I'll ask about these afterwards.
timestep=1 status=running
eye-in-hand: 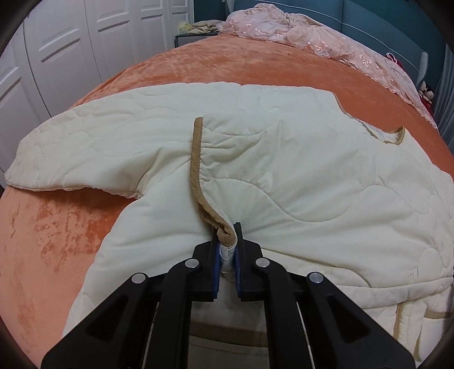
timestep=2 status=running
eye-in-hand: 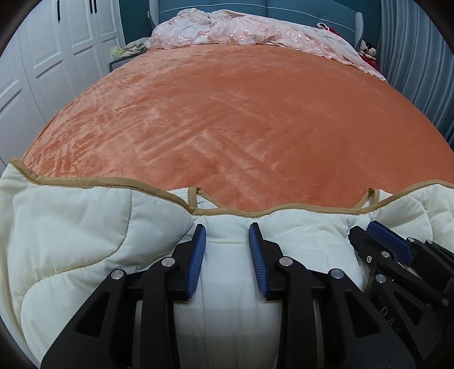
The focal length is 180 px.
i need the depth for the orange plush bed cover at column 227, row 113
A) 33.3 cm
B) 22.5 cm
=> B) 22.5 cm
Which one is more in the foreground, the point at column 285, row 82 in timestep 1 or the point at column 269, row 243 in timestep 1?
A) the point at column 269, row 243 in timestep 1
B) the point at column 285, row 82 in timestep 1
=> A) the point at column 269, row 243 in timestep 1
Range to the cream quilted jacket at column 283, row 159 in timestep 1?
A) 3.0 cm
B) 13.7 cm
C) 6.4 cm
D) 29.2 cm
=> B) 13.7 cm
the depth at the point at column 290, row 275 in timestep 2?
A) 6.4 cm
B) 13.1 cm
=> A) 6.4 cm
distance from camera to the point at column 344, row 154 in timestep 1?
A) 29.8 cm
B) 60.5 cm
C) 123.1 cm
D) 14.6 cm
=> D) 14.6 cm
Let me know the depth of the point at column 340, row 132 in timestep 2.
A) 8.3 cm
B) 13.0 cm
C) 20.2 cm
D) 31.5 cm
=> C) 20.2 cm
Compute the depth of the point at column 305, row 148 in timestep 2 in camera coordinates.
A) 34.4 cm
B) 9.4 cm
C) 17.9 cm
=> C) 17.9 cm
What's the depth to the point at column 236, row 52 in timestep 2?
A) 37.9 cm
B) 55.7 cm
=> B) 55.7 cm
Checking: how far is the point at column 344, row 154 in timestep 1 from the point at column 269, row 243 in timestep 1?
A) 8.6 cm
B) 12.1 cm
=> B) 12.1 cm
